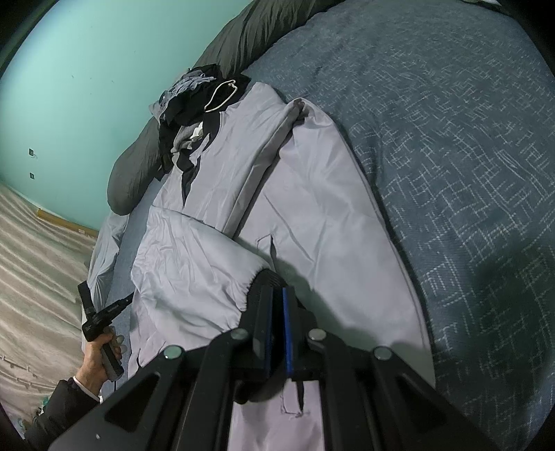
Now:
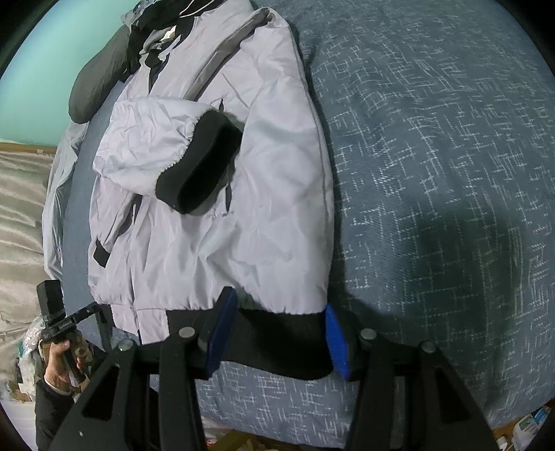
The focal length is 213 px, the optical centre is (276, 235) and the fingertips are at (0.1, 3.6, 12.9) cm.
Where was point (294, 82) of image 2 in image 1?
[374, 227]
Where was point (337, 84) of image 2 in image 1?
[420, 215]
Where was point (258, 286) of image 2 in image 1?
out of view
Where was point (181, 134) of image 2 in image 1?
[229, 298]
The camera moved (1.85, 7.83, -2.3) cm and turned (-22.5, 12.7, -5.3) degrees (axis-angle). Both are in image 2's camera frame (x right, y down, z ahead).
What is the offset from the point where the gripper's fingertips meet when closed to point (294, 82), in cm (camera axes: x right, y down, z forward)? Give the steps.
Same point in image 1: (374, 227)
Lens distortion: too large to triangulate
Depth by eye ≈ 14.2 cm
Right of the camera ≈ 1.5 cm
Down from the camera ≈ -12.6 cm
From the fingertips = (right, down, depth) − fingertips = (1.5, -12.6, 14.2) − (0.1, 3.6, 12.9) = (1.4, -16.2, 1.3) cm
Is that point where the fingertips would close? no
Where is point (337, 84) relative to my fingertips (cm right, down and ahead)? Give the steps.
Same point in image 1: (420, 215)
Lens distortion: too large to triangulate
Depth by eye ≈ 14.3 cm
Right of the camera ≈ 5.2 cm
Down from the camera ≈ -12.9 cm
From the fingertips = (right, down, depth) − fingertips = (5.2, -12.9, 14.3) − (0.1, 3.6, 12.9) = (5.1, -16.5, 1.4) cm
Is that point where the fingertips would close? no
